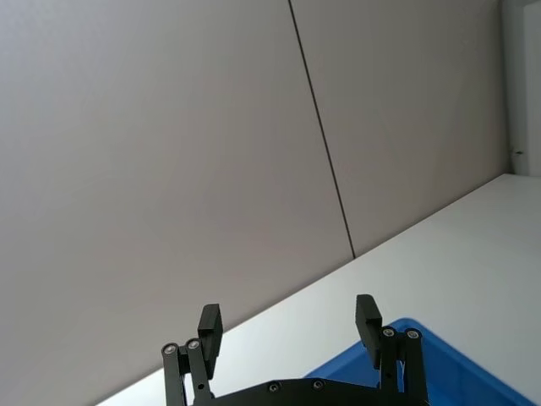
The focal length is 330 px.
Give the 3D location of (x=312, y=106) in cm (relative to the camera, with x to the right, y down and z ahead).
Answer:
(6.3, -14.4, 52.2)

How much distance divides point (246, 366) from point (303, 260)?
191 mm

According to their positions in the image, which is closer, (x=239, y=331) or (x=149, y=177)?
(x=149, y=177)

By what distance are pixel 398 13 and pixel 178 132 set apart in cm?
41.2

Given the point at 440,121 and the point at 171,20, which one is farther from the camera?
the point at 440,121

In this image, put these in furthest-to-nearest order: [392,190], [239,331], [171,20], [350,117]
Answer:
[392,190] > [350,117] > [239,331] > [171,20]

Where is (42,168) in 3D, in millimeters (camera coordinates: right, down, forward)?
(-274, -35, 394)

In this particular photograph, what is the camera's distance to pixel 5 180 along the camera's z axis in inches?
15.02

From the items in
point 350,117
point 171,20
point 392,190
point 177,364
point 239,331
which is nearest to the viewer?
point 177,364

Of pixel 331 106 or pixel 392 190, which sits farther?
pixel 392 190

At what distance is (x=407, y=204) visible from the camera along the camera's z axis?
0.64 m

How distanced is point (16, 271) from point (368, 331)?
432 millimetres

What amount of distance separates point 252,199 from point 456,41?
1.572 ft

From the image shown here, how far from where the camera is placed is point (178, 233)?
47.4 cm

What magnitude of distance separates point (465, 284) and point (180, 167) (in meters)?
0.43

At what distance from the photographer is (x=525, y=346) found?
357mm

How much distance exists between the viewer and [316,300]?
53.0 cm

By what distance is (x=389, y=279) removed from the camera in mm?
523

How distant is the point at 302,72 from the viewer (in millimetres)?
504

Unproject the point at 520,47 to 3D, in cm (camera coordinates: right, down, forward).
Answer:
(45.7, -27.6, 60.7)

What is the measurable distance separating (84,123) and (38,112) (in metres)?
0.05

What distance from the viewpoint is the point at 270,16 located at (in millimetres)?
470

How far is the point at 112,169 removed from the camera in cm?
42.5
